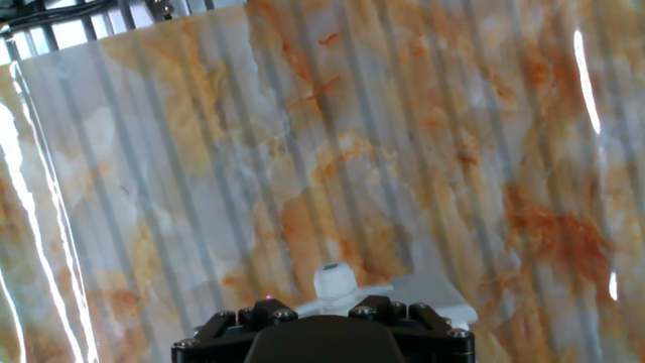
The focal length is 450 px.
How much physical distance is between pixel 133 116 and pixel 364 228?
256mm

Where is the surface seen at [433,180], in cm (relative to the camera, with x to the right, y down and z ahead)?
(10.8, -0.7, 45.8)

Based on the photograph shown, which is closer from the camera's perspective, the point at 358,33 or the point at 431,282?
the point at 431,282

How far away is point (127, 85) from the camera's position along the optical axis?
0.45 metres

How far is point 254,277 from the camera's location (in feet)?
1.54

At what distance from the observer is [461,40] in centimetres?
44.3

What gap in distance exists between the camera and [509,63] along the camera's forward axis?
44.5cm

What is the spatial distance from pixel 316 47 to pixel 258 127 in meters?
0.10

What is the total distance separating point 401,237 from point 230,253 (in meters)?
0.18

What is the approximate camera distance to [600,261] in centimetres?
46.4

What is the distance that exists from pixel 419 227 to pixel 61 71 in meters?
0.39

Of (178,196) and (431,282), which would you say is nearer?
(431,282)

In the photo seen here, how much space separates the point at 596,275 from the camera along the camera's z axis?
466mm

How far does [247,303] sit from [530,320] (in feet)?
0.96

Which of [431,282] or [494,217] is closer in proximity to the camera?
[431,282]

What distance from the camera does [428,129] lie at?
0.45 m

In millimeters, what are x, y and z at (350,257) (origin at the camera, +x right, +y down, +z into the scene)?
(24, 71, 467)

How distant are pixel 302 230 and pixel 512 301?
0.23m

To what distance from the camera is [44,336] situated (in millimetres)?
478

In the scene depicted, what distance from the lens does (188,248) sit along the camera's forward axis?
0.47 meters

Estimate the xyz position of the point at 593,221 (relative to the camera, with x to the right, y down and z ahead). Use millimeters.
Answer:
(268, 33, 460)
